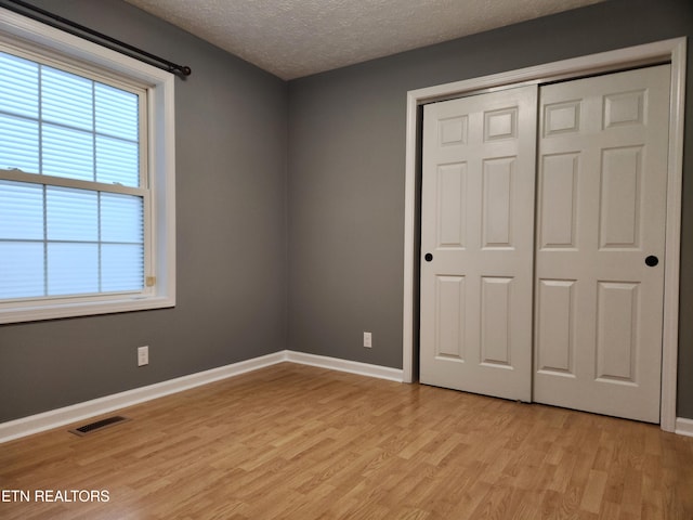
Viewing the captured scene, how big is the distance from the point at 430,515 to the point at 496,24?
2.94m

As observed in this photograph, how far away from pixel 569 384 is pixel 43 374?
123 inches

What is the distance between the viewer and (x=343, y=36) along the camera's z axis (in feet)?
10.3

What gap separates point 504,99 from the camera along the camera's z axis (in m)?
3.00

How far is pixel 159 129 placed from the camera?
3.02m

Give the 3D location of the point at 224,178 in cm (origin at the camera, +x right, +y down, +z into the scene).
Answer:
(-96, -65, 345)

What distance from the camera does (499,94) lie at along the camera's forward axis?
302 centimetres

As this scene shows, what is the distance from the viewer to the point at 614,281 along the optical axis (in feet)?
8.78

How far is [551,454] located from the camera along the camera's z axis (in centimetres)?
217

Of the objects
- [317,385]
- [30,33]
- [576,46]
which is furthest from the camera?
[317,385]

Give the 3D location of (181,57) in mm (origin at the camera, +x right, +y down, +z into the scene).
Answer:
(-1163, -1423, 3076)

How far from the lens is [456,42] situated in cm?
316

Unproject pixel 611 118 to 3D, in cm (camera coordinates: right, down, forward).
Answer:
(162, -87, 268)

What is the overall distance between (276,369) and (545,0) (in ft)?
10.7

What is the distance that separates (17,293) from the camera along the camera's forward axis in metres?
2.36

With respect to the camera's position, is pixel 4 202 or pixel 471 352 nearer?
pixel 4 202

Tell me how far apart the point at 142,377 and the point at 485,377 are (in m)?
2.33

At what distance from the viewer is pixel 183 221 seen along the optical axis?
124 inches

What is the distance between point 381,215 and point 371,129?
706 millimetres

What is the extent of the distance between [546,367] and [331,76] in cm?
285

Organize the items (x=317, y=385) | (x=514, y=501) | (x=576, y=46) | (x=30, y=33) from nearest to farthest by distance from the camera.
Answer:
1. (x=514, y=501)
2. (x=30, y=33)
3. (x=576, y=46)
4. (x=317, y=385)

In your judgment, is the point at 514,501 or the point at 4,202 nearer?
the point at 514,501
